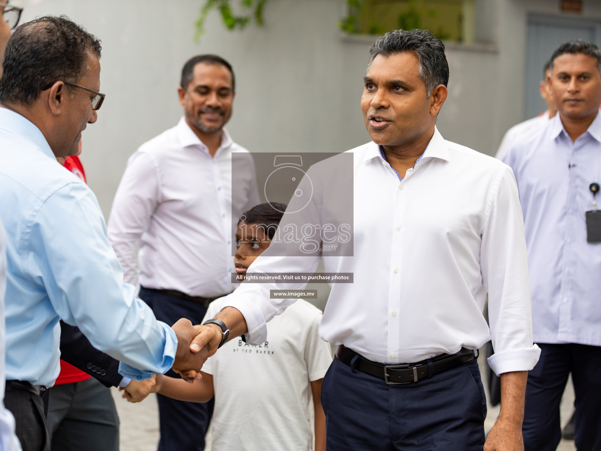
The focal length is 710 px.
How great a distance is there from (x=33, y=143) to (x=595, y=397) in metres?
2.92

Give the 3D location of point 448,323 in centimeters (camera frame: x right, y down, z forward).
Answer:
(50, 33, 242)

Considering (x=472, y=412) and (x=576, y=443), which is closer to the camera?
(x=472, y=412)

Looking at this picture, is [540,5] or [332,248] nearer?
[332,248]

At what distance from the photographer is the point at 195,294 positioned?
4056 millimetres

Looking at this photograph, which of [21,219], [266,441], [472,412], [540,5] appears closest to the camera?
[21,219]

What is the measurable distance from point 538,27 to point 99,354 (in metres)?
8.34

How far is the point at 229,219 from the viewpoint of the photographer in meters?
4.32

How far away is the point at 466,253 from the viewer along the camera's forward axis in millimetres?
2444

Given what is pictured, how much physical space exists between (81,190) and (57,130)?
11.9 inches

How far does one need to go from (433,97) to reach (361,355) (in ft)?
3.20

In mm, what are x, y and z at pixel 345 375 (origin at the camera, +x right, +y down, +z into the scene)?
(161, 535, 2539)

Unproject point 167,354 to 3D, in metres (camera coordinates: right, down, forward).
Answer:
(-0.42, 0.41, 2.28)

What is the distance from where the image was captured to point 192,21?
7.71 meters

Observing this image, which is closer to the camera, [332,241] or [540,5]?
[332,241]

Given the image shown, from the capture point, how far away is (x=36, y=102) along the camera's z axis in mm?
2192

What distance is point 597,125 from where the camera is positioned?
3.79 metres

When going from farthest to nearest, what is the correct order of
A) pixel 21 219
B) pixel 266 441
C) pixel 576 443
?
pixel 576 443, pixel 266 441, pixel 21 219

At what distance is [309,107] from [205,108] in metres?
4.03

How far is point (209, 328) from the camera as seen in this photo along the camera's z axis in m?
2.51

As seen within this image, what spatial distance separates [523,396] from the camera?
238 centimetres

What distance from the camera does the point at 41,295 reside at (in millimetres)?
2040

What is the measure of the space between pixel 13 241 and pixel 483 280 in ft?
5.08
